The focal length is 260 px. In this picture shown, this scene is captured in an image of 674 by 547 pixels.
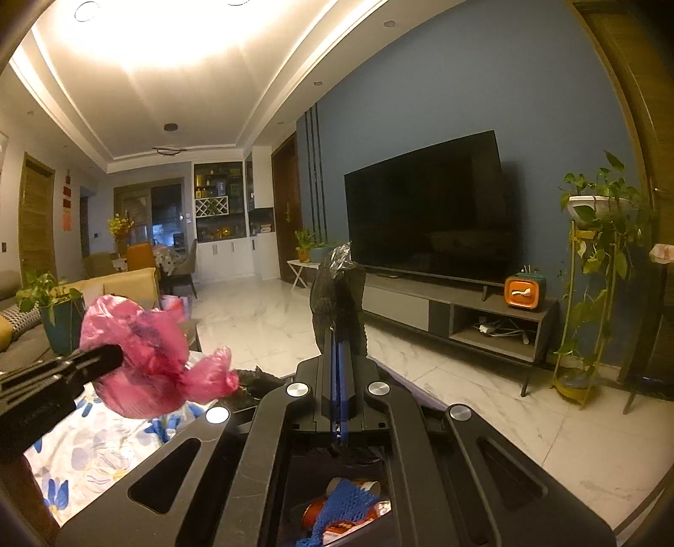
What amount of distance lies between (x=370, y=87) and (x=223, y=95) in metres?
1.91

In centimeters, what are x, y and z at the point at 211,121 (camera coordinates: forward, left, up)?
(311.9, 190.5, 234.2)

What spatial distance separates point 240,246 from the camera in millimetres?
4843

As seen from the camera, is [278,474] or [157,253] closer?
[278,474]

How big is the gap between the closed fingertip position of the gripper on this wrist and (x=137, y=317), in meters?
0.13

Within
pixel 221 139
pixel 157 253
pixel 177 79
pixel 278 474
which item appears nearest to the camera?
pixel 278 474

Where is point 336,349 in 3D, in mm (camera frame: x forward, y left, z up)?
(105, 0, -31)

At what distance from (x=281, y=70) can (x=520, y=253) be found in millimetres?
2870

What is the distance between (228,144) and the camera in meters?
4.18

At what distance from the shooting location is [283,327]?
218.1 centimetres

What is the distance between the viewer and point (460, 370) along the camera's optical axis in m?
1.23

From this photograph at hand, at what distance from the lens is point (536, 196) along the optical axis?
1040 mm

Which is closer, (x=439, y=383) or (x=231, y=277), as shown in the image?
(x=439, y=383)

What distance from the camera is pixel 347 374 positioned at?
0.295 ft

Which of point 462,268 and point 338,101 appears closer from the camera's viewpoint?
point 462,268

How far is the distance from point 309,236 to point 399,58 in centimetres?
216.1

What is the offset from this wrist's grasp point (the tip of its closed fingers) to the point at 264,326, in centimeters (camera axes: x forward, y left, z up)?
(209.8, 64.8, -41.4)

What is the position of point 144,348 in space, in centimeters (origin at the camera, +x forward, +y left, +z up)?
(13.1, 12.6, -4.7)

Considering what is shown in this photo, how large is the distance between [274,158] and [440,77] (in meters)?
3.52

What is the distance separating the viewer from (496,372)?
1126mm

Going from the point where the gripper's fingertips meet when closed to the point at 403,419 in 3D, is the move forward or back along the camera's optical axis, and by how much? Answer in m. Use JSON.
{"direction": "back", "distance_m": 0.065}

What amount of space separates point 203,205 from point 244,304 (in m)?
2.66

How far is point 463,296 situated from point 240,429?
1.43 m

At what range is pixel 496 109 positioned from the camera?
1.08m

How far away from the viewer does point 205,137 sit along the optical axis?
143.17 inches

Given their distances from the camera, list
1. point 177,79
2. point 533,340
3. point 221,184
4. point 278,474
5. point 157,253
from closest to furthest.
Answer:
point 278,474
point 533,340
point 177,79
point 157,253
point 221,184

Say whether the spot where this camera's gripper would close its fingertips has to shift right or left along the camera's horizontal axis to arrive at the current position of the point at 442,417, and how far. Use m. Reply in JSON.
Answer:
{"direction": "right", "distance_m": 0.032}
